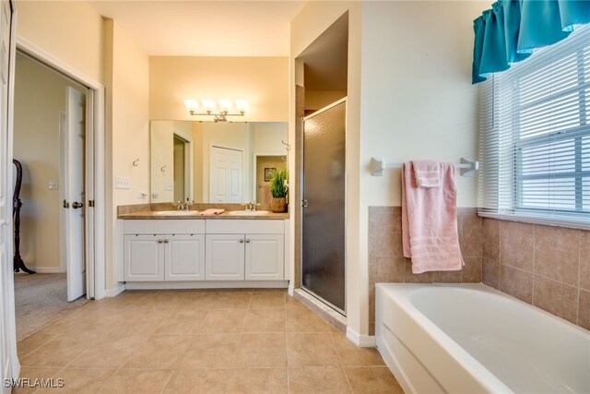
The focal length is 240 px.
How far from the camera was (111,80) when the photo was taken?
2361 mm

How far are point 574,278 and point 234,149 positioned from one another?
3026 millimetres

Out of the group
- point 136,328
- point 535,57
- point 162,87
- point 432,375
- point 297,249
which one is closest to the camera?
point 432,375

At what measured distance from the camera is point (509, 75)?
5.14ft

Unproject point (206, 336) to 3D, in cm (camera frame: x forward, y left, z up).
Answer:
(175, 65, -104)

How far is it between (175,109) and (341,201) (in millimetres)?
2464

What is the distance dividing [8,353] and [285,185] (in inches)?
89.3

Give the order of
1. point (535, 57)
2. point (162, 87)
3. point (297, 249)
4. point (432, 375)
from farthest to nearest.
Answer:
point (162, 87) > point (297, 249) > point (535, 57) > point (432, 375)

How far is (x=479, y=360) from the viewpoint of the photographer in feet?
4.54

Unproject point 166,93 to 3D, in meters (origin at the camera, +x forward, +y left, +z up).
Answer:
(2.97, 1.62, 1.30)

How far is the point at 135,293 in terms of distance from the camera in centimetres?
249

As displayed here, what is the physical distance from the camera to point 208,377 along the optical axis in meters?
1.36

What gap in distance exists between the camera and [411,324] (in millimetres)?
1210

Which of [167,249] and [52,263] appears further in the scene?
[52,263]

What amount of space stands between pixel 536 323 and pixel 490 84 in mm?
1522

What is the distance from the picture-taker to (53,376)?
137cm

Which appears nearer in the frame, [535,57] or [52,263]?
[535,57]

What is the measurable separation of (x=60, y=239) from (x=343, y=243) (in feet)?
11.8

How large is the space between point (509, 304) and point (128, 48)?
4.04 m

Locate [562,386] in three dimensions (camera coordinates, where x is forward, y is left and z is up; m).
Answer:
(1.12, -1.27, -0.90)

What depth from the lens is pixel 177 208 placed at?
118 inches

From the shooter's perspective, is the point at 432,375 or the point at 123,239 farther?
the point at 123,239

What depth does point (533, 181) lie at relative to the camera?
144 cm
